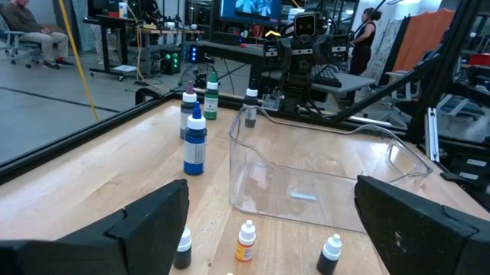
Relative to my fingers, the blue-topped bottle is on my left.
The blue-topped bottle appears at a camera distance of 0.376 m.
